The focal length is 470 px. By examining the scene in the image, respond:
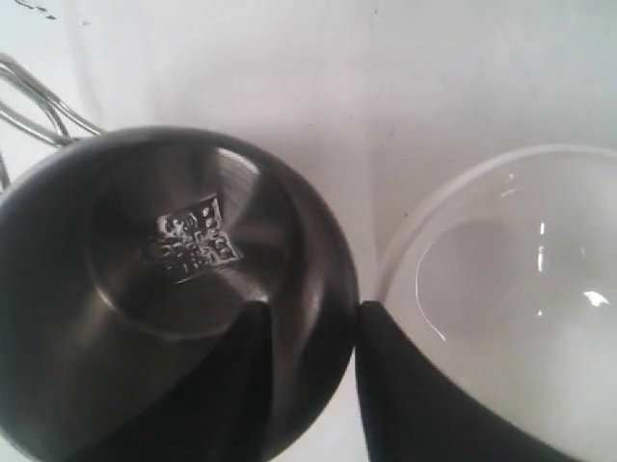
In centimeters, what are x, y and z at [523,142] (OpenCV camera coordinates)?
(8.8, -2.7, 19.4)

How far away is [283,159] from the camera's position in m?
0.177

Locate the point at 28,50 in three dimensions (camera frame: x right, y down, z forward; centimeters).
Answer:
(-9.1, -5.2, 15.7)

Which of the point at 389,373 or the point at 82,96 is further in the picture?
the point at 82,96

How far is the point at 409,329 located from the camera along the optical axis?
194mm

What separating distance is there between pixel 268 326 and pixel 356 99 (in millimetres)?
104

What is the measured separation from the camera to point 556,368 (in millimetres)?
205

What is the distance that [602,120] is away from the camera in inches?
7.85

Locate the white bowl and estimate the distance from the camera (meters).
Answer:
[521,289], 0.201 meters

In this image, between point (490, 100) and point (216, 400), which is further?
point (490, 100)

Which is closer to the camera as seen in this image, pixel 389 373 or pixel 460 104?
pixel 389 373

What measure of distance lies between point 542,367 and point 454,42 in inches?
5.53

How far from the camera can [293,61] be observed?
17.3 centimetres

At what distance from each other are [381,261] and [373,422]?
3.80 inches

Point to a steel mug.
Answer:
(182, 242)

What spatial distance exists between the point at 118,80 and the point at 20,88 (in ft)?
0.100

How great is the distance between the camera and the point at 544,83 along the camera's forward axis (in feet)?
0.632

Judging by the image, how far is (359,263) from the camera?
0.187m

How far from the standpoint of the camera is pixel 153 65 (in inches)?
6.49
